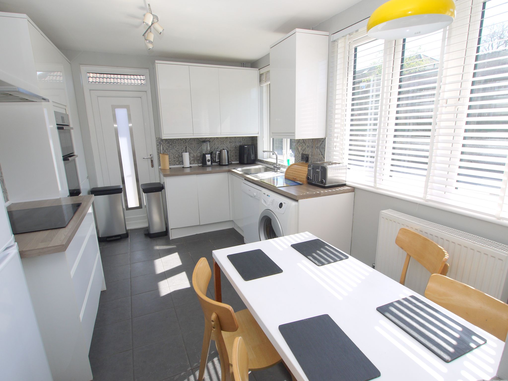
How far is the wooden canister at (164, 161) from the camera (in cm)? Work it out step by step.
Endpoints: (163, 153), (165, 169)
Actual size ≈ 23.7 cm
Size in the image = √((165 - 163)² + (169 - 153)²) = 16 px
Focal length ≈ 260 px
Depth = focal length · actual size / size in the image = 260 · 23.7 / 16 = 385.1 cm
